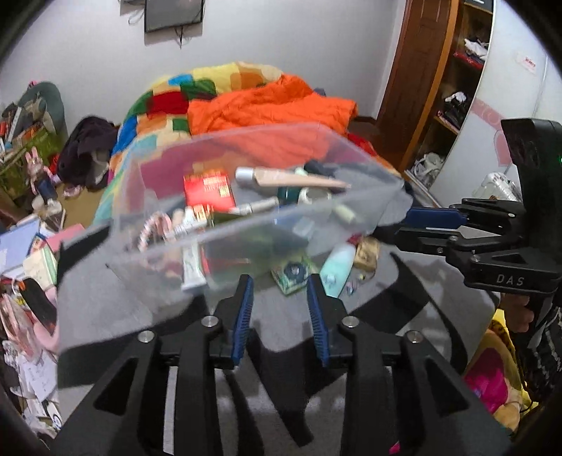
(1) Pixel [107, 249] — depth? Reply in plain English.
Solution: That's 18.2 cm.
(2) Work out how far pixel [145, 319] is from the camera's viewpoint. Reply in plain English.
Solution: 14.3 cm or so.
(3) dist pixel [278, 317] to pixel [272, 59]? Reply in plain English.
Solution: Around 184.3 cm.
(4) Find the distance between pixel [278, 317] and the camera. Reply in plain English.
Solution: Approximately 16.4 cm.
(5) From this vantage point, how far off is pixel [226, 265]? Reply in plain English.
Solution: Around 15.7 cm.
(6) For this photo, is pixel [421, 173] or pixel [271, 231] closer to the camera? Reply in plain English.
Solution: Should be pixel [271, 231].
